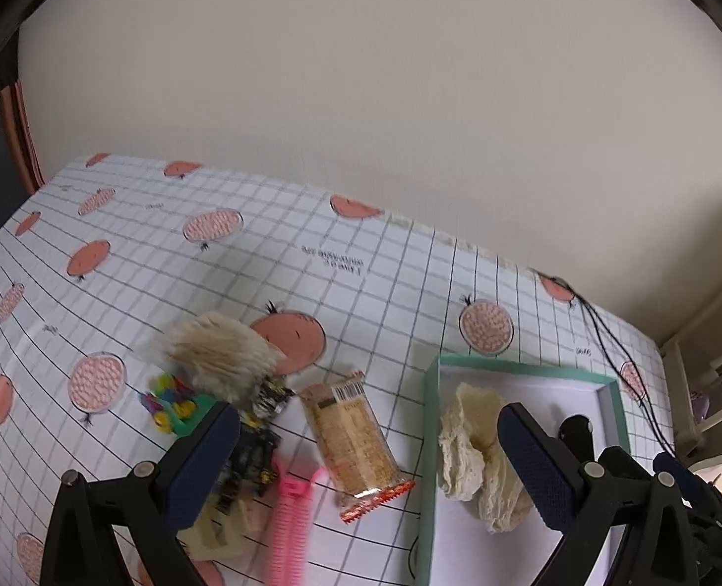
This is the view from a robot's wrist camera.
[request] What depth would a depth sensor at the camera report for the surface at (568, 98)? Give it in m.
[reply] Roughly 0.199 metres.
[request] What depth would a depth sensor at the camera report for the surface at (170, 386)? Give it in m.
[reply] Roughly 0.153 metres.
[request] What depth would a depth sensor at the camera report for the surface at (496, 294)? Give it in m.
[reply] Roughly 0.290 metres.
